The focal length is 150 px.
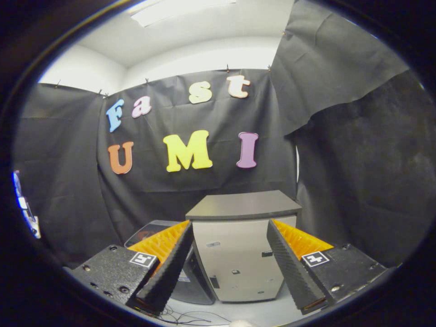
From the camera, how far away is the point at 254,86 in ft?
3.441

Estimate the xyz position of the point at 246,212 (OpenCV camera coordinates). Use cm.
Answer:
(8.9, 17.8, 43.4)

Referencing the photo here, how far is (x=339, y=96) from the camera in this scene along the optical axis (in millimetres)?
310

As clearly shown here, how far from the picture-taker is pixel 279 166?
0.972 m

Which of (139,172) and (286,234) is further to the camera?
(139,172)

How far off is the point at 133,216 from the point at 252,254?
1177mm

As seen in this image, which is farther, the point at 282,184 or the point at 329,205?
the point at 282,184

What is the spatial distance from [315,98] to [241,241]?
0.709 metres

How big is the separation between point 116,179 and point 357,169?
1.652 m

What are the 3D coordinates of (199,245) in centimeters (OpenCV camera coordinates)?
(-6.7, 30.9, 41.3)

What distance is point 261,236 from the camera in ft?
1.289

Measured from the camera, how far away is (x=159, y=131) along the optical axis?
1.105 m

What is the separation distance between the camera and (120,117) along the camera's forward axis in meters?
1.143

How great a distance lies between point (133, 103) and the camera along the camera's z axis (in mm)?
1142

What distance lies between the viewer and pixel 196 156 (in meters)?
1.070

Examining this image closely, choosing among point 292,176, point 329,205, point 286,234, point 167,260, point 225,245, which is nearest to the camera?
point 167,260

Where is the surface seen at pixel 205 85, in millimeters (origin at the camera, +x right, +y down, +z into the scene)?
(-120, -766, 1080)

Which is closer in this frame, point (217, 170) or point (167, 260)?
point (167, 260)

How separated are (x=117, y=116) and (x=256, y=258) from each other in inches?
65.95

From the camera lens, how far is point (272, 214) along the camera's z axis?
39.8 centimetres

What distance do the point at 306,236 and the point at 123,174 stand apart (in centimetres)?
139.5

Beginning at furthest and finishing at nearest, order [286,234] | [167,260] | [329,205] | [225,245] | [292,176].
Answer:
[292,176] → [329,205] → [225,245] → [286,234] → [167,260]

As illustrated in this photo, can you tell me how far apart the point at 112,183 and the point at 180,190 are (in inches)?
28.27
